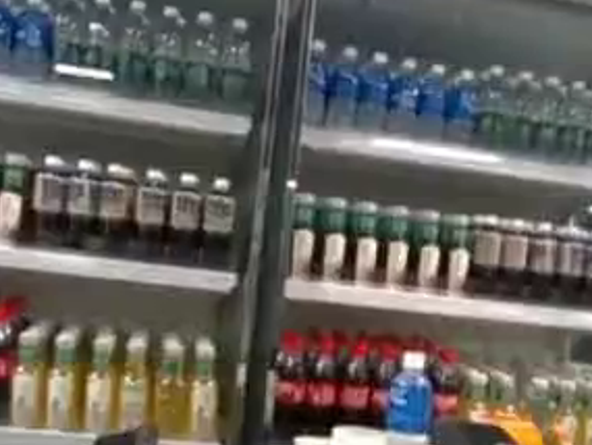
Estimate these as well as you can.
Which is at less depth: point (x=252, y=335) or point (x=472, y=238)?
Point (x=252, y=335).
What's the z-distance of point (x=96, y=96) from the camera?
About 1.51 metres.
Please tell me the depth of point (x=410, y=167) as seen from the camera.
About 1.64 metres.
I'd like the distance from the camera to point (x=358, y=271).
About 1.55 metres.
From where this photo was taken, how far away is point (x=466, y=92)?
About 1.68 metres.
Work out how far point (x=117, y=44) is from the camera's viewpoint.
About 1.53 metres.
